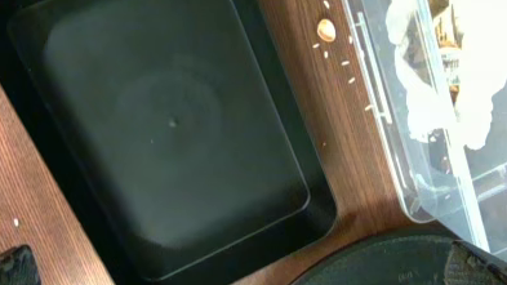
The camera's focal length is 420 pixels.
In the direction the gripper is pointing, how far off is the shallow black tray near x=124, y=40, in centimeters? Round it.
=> 25 cm
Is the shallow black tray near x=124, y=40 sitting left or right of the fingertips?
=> left
